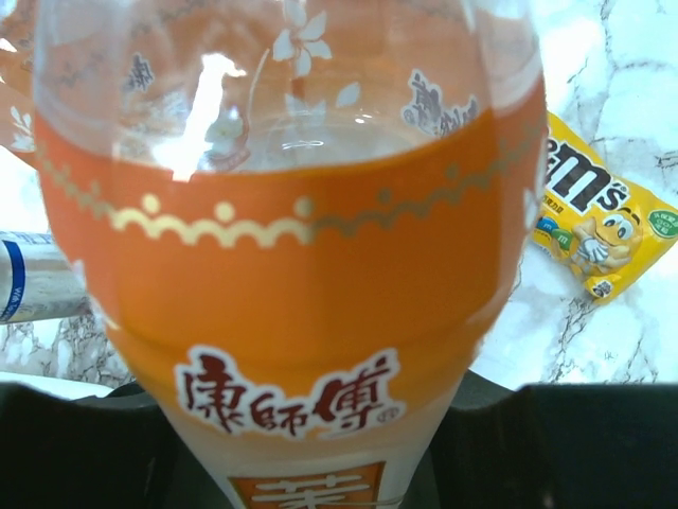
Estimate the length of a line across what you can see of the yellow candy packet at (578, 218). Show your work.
True span ≈ 5.0 cm
Edge pixels: (551, 255), (613, 175)
Apparent span = √((613 − 551)² + (255 − 175)²) = 101 px
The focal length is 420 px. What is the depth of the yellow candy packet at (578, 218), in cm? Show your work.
Depth = focal length × true span ÷ apparent span = 420 × 5.0 ÷ 101 = 20.8 cm
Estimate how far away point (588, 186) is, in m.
0.211
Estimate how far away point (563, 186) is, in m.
0.215
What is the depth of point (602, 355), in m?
0.227
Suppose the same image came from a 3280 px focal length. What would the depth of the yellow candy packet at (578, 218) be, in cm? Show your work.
Depth = focal length × true span ÷ apparent span = 3280 × 5.0 ÷ 101 = 162.4 cm
